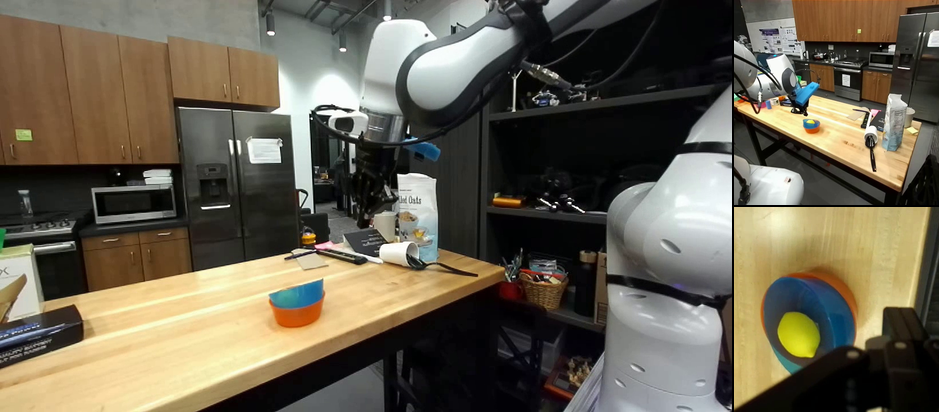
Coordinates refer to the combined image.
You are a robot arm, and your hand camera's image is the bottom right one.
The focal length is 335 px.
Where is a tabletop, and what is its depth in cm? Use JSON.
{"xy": [845, 211], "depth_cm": 37.5}
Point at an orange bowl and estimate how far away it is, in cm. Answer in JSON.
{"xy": [846, 290], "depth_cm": 38.6}
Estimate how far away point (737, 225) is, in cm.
43.2
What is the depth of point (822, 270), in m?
0.408
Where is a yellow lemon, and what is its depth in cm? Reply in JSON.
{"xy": [798, 334], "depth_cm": 38.1}
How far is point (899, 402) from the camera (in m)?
0.088
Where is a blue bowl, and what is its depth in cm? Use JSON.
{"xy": [831, 311], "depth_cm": 33.1}
